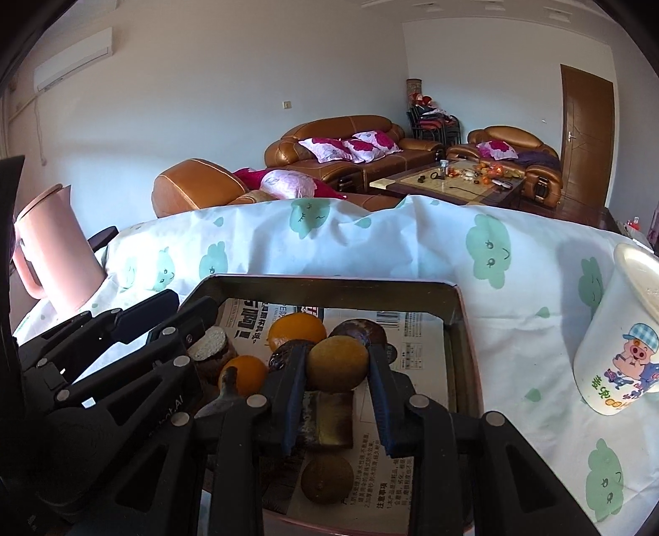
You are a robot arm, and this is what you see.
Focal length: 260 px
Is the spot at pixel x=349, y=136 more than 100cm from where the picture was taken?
Yes
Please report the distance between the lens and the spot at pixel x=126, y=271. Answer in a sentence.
From the lens, the spot at pixel x=126, y=271 is about 32cm away.
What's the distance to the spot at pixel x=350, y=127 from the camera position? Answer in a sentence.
The spot at pixel x=350, y=127 sits 275cm from the camera.
